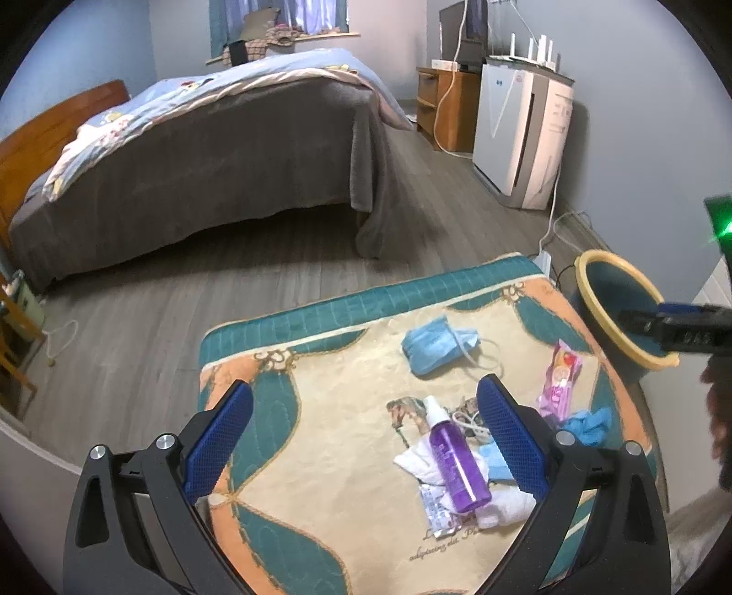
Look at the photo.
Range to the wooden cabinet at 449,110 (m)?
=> 1.232 metres.
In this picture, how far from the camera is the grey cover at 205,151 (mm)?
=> 570 millimetres.
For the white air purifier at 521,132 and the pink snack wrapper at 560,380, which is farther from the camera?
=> The white air purifier.
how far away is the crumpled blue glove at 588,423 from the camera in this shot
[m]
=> 0.206 metres.
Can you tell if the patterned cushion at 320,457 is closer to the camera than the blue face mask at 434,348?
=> Yes.
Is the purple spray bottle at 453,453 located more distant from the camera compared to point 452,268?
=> No.
